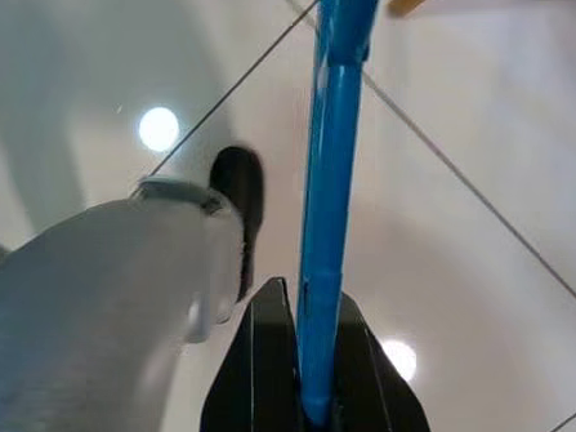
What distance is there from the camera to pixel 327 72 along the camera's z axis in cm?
6.5

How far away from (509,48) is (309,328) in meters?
0.597

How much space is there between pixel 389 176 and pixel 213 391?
55.3 centimetres

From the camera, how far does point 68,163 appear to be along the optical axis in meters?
0.640

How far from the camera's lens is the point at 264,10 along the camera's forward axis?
594 millimetres

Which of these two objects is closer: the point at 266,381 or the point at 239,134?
the point at 266,381

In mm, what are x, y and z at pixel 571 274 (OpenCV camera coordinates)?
(322, 66, 611)

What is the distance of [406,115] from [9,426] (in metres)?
0.543

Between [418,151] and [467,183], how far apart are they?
2.61 inches

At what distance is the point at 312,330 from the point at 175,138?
0.583m

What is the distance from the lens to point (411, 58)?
1.921ft

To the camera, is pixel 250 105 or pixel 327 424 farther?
pixel 250 105

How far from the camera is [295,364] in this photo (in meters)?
0.078

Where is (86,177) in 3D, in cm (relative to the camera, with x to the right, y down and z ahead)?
(-25.5, -4.9, 64.3)

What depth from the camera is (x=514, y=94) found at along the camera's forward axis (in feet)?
1.929

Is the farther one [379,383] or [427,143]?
[427,143]

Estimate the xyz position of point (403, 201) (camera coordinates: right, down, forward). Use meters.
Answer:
(0.133, -0.016, 0.611)

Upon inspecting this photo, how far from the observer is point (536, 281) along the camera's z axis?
615 millimetres

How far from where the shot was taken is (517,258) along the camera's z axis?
0.610 meters

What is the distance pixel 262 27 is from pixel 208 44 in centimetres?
6.5

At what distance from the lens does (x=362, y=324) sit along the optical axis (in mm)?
84
